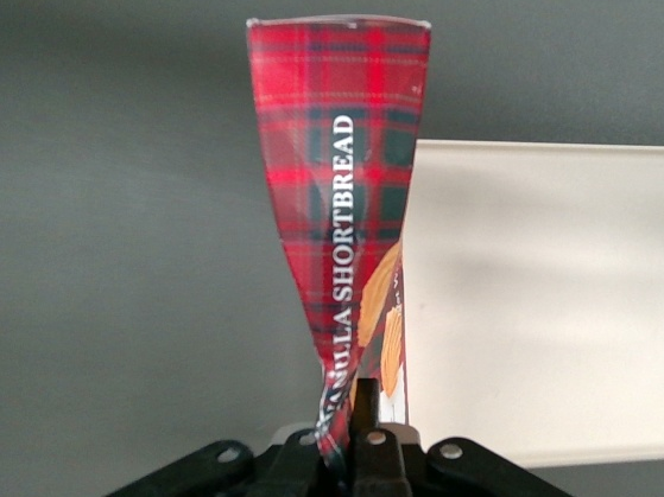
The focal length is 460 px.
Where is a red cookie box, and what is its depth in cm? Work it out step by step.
Position in the image: (337, 174)
Edges: (339, 18), (339, 464)
Apparent size = 464 - 18 = 446 px
Real size ≈ 10.1 cm
Distance = focal length · real size / apparent size = 460 · 10.1 / 446 = 10.4 cm
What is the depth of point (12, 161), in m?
0.321
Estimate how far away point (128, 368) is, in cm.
34.6
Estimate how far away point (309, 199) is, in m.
0.099
